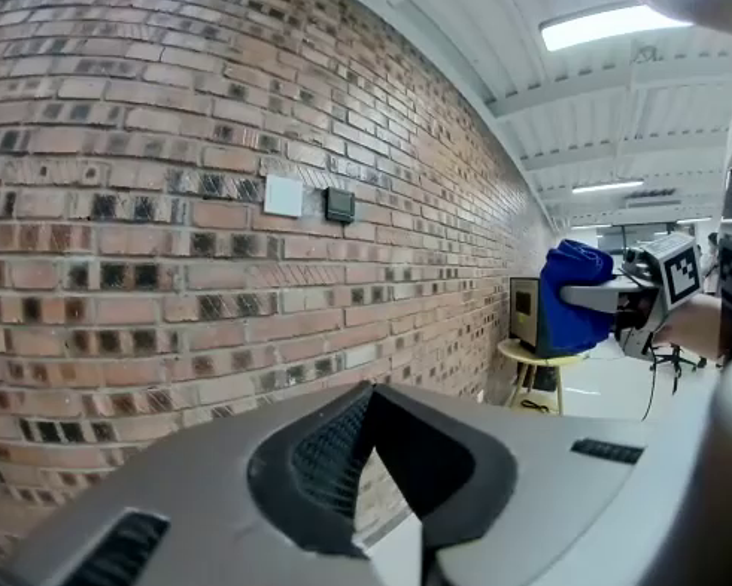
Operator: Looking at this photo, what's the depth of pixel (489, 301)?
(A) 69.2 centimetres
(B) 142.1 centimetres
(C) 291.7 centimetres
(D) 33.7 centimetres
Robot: (B) 142.1 centimetres
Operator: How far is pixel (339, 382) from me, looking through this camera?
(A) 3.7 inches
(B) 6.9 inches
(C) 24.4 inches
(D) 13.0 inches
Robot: (C) 24.4 inches
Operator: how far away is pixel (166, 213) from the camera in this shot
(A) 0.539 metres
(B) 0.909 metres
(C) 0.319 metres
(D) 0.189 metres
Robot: (C) 0.319 metres
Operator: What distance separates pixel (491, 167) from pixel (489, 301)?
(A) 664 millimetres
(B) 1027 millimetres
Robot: (B) 1027 millimetres
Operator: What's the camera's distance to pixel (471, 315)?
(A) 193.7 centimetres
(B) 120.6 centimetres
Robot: (B) 120.6 centimetres
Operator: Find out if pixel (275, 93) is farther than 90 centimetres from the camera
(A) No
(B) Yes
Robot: (A) No
